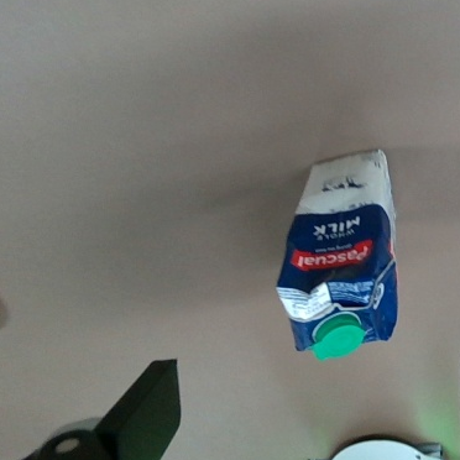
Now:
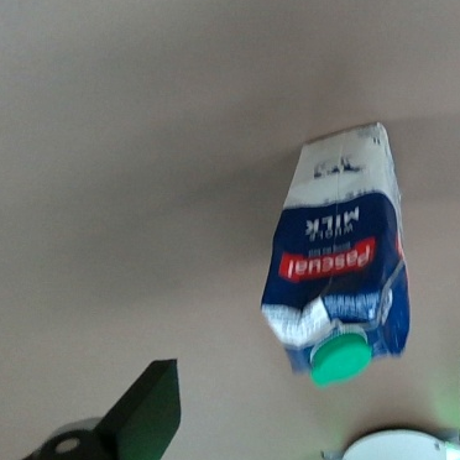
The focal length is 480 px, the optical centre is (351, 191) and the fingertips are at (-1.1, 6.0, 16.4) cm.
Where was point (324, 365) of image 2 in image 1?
[324, 341]
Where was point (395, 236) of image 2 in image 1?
[388, 240]
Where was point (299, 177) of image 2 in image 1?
[309, 190]
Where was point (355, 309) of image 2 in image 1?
[353, 294]
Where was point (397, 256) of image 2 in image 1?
[389, 256]
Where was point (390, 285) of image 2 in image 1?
[382, 278]
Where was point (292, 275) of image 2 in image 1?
[302, 265]
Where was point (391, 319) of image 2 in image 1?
[382, 308]
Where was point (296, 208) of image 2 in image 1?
[306, 214]
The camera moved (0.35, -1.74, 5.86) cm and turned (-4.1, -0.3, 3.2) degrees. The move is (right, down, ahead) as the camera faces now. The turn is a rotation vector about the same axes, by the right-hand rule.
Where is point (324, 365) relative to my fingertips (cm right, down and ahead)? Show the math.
Match in image 1: (324, 341)
Lens distortion: small
With the camera's turn undone = (324, 341) rotated by (4.1, 0.3, -3.2) degrees = (334, 305)
Parallax in y = 305 - 365 = -60 px
Pixels from centre = 305 - 191 = 114 px
Depth = (focal length * move down - pixels from centre * move ahead) / parallax = (480 * (-1.74) - 114 * 5.86) / (-60) = (-835.2 - 668.04) / (-60) = -1503.24 / (-60) = 25.1 cm
Right of the camera = (x - centre x) * depth / focal length = (324 - 351) * 25.1 / 480 = -1.4 cm
Down from the camera = (y - centre y) * depth / focal length = (365 - 191) * 25.1 / 480 = 9.1 cm
Offset = (right, down, depth) - fingertips = (-1.4, 9.1, 25.1) - (-1.1, 6.0, 16.4) = (-0.3, 3.1, 8.7) cm
Is that point where the fingertips would close? no
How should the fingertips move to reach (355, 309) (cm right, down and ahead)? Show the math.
Match in image 1: (353, 294)
Lens distortion: small
With the camera's turn undone = (353, 294) rotated by (4.1, 0.3, -3.2) degrees = (360, 258)
Parallax in y = 258 - 309 = -51 px
Pixels from centre = 258 - 191 = 67 px
Depth = (focal length * move down - pixels from centre * move ahead) / parallax = (480 * (-1.74) - 67 * 5.86) / (-51) = (-835.2 - 392.62) / (-51) = -1227.82 / (-51) = 24.1 cm
Right of the camera = (x - centre x) * depth / focal length = (355 - 351) * 24.1 / 480 = 0.2 cm
Down from the camera = (y - centre y) * depth / focal length = (309 - 191) * 24.1 / 480 = 5.9 cm
Offset = (right, down, depth) - fingertips = (0.2, 5.9, 24.1) - (-1.1, 6.0, 16.4) = (1.3, -0.1, 7.7) cm
Is that point where the fingertips would close? no
